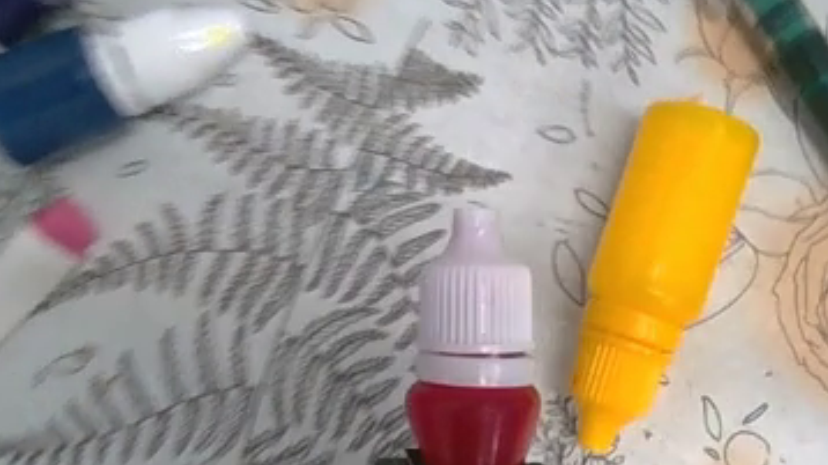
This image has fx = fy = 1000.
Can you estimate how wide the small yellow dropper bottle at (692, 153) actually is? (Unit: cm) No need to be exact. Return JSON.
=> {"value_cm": 2}
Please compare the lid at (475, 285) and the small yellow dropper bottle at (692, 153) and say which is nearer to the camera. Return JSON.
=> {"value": "lid"}
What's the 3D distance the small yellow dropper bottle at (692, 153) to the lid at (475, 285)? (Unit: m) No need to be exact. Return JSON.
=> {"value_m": 0.05}
